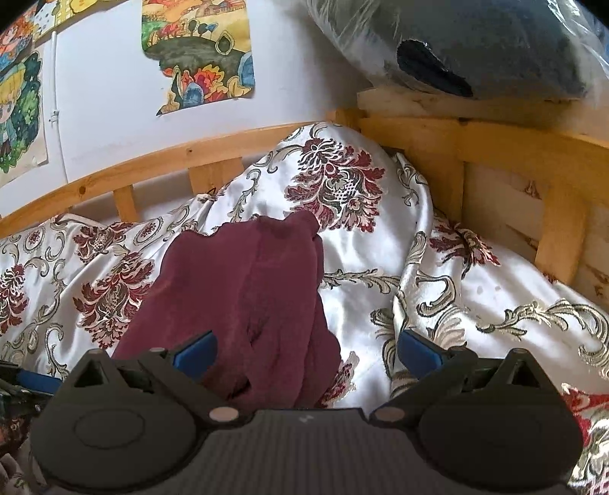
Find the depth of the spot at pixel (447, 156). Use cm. 32.8 cm
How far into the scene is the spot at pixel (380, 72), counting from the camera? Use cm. 33.7 cm
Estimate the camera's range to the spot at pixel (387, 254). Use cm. 31.6 cm
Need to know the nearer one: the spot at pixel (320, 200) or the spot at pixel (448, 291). the spot at pixel (448, 291)
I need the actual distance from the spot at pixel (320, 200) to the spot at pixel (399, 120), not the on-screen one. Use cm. 20.1 cm
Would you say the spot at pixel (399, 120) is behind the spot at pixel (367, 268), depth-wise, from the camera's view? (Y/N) Y
